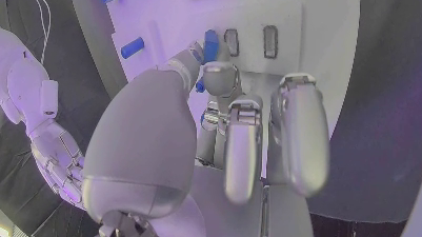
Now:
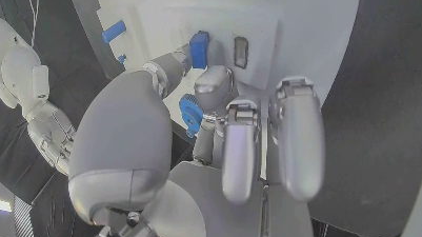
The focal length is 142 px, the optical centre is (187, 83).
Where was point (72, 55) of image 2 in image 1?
[79, 89]
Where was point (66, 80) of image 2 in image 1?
[73, 113]
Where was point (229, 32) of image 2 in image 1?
[258, 23]
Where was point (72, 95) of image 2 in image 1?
[78, 129]
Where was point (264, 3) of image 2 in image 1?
out of view
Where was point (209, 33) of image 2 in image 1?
[238, 29]
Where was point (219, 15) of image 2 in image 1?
[247, 10]
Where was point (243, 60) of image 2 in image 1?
[273, 49]
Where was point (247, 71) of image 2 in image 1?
[278, 60]
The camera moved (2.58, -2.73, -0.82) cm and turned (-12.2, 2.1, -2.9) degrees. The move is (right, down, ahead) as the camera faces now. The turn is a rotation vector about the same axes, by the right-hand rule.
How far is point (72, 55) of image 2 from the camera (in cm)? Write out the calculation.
In image 1: (79, 89)
Lens distortion: too large to triangulate
Estimated depth ≈ 91.2 cm
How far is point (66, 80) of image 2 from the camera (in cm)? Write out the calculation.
In image 1: (73, 113)
Lens distortion: too large to triangulate
Estimated depth ≈ 90.9 cm
